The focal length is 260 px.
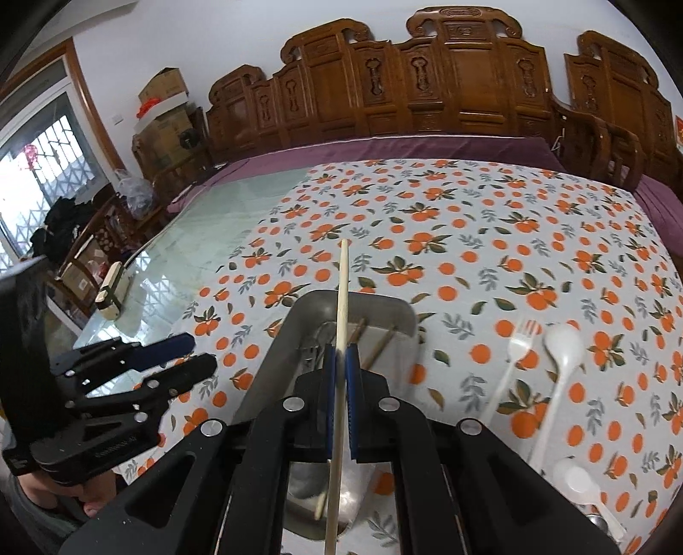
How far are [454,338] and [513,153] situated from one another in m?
0.889

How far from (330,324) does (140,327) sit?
0.417 metres

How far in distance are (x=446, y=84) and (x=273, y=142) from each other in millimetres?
1048

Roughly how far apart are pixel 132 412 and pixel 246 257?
0.372 metres

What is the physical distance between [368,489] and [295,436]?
0.163 m

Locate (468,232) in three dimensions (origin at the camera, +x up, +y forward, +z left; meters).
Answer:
(0.080, 0.339, -0.185)

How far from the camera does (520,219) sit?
0.328 m

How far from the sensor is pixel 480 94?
30.38 inches

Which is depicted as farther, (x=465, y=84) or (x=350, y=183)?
(x=465, y=84)

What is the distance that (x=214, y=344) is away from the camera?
0.328m

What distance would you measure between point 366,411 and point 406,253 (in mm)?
291

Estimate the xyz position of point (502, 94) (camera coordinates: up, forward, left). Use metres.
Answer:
(0.818, 0.717, -0.686)

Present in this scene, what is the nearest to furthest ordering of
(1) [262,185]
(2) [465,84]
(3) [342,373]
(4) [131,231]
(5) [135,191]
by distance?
1. (3) [342,373]
2. (1) [262,185]
3. (2) [465,84]
4. (4) [131,231]
5. (5) [135,191]

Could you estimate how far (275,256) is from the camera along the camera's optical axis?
426 millimetres

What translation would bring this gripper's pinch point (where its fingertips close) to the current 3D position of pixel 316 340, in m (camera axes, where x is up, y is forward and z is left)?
(-0.021, 0.156, 0.027)

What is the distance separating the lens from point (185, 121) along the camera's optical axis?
1439 millimetres

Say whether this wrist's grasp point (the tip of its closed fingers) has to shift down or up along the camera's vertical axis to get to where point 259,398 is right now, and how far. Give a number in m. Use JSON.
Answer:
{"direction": "down", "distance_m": 0.064}

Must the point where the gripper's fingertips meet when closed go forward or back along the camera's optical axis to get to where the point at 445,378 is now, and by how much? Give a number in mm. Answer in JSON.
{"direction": "forward", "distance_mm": 90}

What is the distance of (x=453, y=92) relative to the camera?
82.7 cm

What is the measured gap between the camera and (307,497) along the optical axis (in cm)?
16.7

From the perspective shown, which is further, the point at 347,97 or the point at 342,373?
the point at 347,97

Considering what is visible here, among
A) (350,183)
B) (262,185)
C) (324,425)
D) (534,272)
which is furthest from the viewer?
(262,185)

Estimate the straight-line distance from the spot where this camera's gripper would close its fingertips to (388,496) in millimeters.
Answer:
142

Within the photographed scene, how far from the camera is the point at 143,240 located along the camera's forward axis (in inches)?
53.24

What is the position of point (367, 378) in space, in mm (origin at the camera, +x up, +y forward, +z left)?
(-35, 97, -11)

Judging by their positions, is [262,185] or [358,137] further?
[358,137]

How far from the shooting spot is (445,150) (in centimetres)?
82.4
